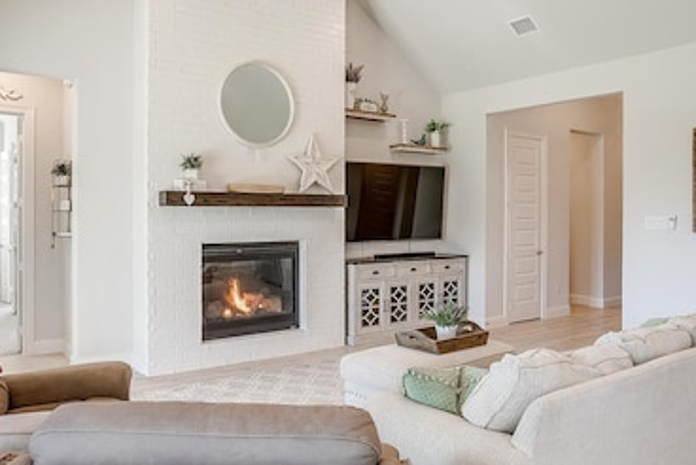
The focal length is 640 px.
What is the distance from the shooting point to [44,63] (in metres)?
4.83

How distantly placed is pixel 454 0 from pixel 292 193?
7.63 ft

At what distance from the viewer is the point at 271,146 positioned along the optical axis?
554 centimetres

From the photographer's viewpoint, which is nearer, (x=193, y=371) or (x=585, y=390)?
(x=585, y=390)

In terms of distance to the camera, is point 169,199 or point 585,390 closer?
point 585,390

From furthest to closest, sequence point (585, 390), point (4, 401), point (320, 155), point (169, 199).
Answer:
point (320, 155)
point (169, 199)
point (4, 401)
point (585, 390)

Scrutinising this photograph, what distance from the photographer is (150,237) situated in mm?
4917

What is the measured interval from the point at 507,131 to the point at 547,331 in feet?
7.33

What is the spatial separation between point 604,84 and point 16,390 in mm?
5257

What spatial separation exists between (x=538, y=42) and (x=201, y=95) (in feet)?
10.1

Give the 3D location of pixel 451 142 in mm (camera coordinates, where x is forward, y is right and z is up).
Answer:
(7281, 1169, 1026)

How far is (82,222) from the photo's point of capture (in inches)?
198

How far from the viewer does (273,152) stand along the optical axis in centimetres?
555

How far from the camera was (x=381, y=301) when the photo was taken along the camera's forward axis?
250 inches

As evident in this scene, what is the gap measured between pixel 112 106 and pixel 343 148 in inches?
80.9

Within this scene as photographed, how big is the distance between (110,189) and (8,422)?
3.36m

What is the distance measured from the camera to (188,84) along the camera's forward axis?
507 centimetres

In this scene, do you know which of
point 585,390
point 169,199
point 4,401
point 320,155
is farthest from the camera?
point 320,155

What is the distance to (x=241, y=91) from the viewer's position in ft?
17.6

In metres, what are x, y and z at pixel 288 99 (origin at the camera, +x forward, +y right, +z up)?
(5.60, -0.53, 1.17)

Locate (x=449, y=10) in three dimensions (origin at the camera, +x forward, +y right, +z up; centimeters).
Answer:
(599, 95, 209)

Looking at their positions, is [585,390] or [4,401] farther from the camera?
[4,401]

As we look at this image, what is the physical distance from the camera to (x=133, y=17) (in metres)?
5.21
